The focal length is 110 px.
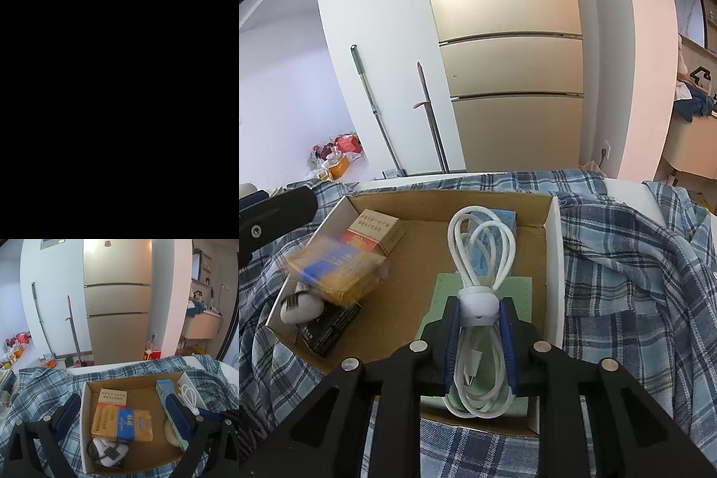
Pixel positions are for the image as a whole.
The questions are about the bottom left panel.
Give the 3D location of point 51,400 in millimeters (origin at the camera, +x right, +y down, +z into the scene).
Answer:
(-161, 95, 217)

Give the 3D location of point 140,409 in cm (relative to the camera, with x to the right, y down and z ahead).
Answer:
(4.3, 10.6, 21.8)

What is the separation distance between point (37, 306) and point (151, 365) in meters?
1.508

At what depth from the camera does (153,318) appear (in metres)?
1.340

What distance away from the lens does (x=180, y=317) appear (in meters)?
1.039

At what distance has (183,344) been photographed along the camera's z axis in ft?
5.648

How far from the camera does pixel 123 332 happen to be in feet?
3.163

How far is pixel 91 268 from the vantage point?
59.9 cm

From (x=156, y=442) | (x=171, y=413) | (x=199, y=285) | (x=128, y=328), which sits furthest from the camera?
(x=199, y=285)

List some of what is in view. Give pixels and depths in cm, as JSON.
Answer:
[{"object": "fridge", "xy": [118, 303], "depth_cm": 80.5}, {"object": "blue plaid shirt", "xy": [36, 386], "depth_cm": 22.7}, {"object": "light blue box", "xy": [164, 386], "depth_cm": 23.5}, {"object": "open cardboard box", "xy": [84, 404], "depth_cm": 18.8}, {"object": "yellow-and-blue pack", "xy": [123, 424], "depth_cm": 15.0}, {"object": "red-and-tan pack", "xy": [113, 395], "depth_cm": 22.0}]

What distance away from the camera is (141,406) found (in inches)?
8.78

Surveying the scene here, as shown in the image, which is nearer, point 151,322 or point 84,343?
point 151,322

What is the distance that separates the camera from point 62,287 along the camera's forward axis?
1.000 m

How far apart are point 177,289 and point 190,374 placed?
98.1 centimetres

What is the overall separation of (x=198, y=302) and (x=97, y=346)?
1258 millimetres

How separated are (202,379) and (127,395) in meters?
0.220

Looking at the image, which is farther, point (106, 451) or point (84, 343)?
point (84, 343)

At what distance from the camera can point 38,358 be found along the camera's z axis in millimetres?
1558
